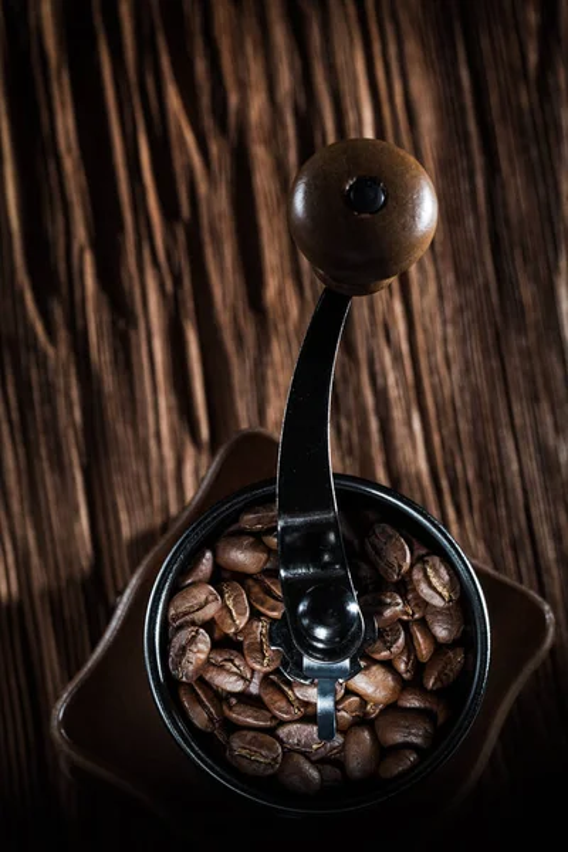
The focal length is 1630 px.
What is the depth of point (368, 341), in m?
0.418
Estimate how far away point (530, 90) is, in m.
0.426
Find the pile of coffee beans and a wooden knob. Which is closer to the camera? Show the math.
Pile of coffee beans: at (287, 706), depth ≈ 33.5 cm
Wooden knob: at (362, 213), depth ≈ 28.7 cm
Compare the depths: 28.7 < 33.5
Answer: wooden knob
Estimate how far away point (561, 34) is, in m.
0.428
